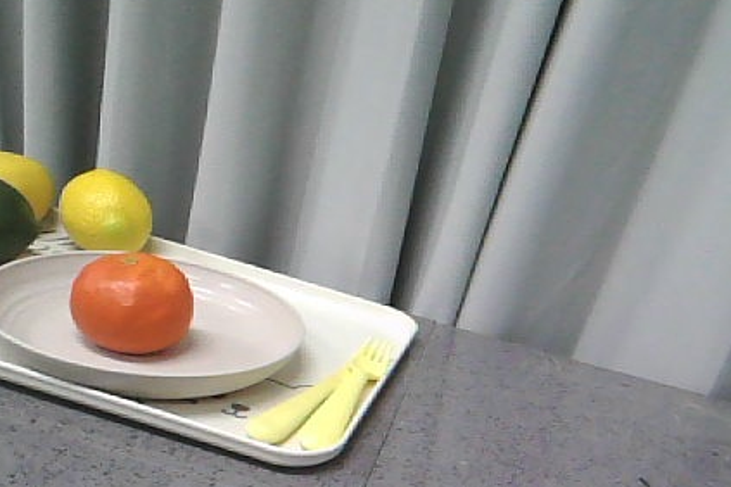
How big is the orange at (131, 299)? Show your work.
Physical size ≈ 6.5 cm
Opposite edges: (131, 252), (131, 353)
Size in pixels = 353 - 252 = 101 px
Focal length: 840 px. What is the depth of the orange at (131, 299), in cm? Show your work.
Depth = focal length × physical size / size in pixels = 840 × 6.5 / 101 = 54.1 cm
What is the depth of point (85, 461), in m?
0.435
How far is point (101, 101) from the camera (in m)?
0.731
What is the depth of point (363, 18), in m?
0.638
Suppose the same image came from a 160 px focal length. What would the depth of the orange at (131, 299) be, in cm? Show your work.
Depth = focal length × physical size / size in pixels = 160 × 6.5 / 101 = 10.3 cm
